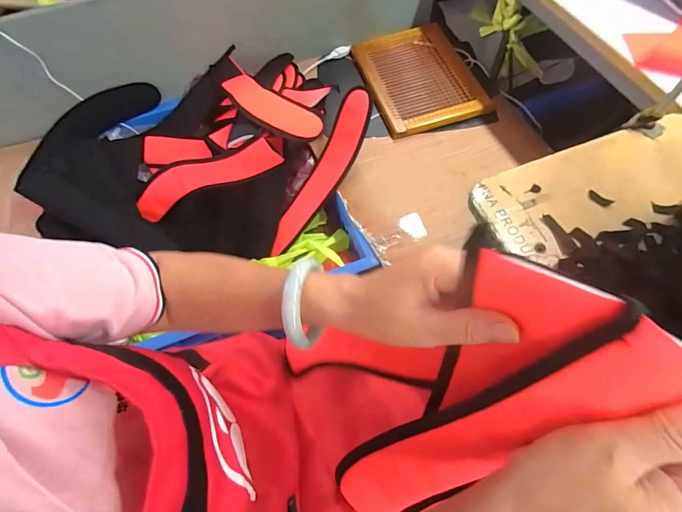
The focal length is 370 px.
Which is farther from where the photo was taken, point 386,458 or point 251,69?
point 251,69

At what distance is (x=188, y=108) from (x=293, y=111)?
0.41 meters

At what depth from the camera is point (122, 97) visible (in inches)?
34.01

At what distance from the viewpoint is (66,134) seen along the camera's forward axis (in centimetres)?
82.2

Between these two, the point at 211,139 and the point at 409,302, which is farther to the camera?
the point at 211,139

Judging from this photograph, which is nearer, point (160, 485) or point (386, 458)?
point (160, 485)

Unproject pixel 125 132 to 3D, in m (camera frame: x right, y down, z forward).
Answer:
(-0.528, -0.302, 0.906)

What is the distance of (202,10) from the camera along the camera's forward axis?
78.7 centimetres

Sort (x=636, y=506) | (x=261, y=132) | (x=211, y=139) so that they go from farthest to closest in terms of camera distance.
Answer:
1. (x=211, y=139)
2. (x=261, y=132)
3. (x=636, y=506)

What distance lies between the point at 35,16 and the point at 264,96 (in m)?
0.47

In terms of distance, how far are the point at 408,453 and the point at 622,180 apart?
1.382ft

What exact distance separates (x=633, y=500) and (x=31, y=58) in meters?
1.09

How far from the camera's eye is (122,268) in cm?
31.7

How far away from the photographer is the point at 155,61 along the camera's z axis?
843mm

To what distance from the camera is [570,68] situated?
94.5cm

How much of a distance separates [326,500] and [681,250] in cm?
49.5

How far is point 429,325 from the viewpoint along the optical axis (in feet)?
0.74

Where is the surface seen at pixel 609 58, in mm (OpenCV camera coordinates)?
(411, -303, 565)

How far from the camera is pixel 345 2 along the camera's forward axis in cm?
86.9

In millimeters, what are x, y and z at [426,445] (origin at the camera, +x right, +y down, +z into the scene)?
(65, 144, 280)

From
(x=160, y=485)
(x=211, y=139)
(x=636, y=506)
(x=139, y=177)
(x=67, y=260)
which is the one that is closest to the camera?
(x=636, y=506)

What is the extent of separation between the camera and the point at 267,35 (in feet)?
2.88

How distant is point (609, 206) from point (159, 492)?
1.705 ft
